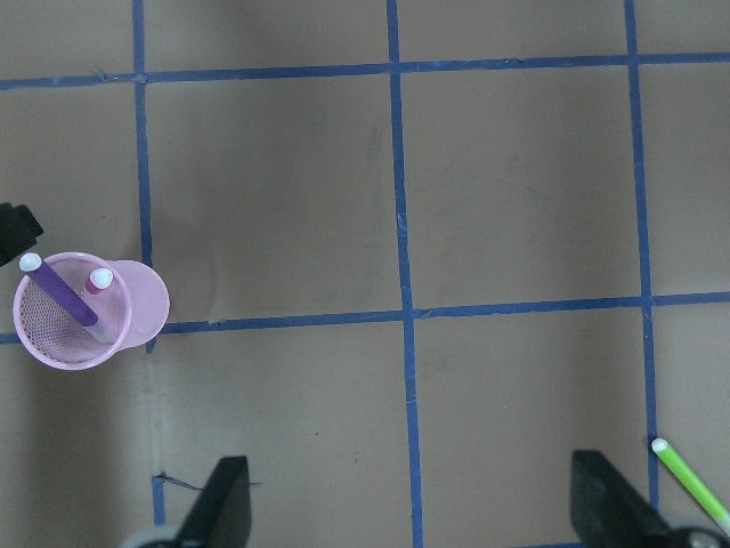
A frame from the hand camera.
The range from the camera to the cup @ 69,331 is 0.44 meters.
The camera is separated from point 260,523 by 0.51 meters.
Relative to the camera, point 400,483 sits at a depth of 0.52 meters.
